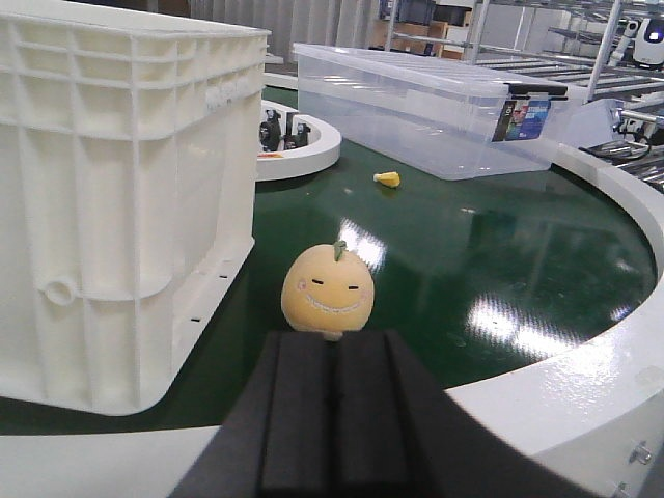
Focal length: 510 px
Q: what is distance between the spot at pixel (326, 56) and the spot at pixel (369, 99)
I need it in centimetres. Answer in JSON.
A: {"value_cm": 17.2}
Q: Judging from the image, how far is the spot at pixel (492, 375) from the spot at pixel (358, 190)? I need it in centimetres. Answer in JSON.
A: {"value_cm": 44.7}
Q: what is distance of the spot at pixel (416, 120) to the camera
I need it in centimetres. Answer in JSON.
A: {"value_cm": 95.6}
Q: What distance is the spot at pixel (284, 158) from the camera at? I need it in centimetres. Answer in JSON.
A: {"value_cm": 77.9}
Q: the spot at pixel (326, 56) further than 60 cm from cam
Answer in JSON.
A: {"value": true}
